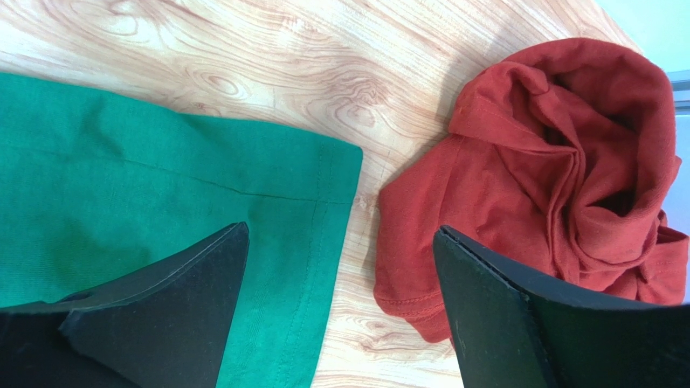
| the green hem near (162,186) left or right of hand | left |
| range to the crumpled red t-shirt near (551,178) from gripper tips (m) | 0.136 |
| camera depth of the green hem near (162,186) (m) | 0.152 |
